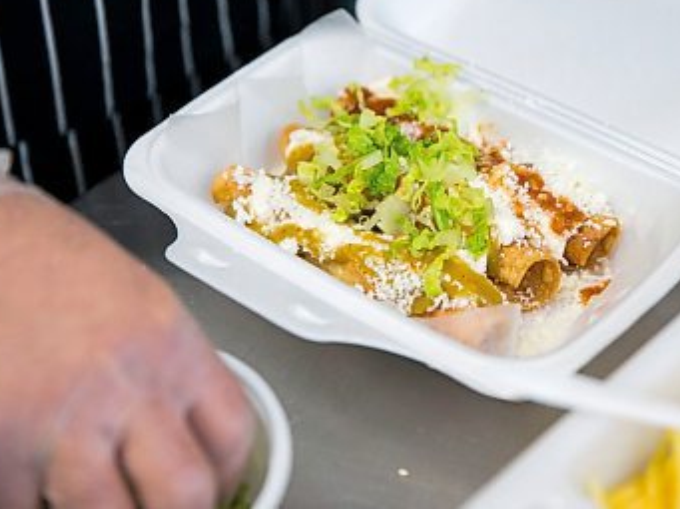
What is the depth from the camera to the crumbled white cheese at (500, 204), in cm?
96.7
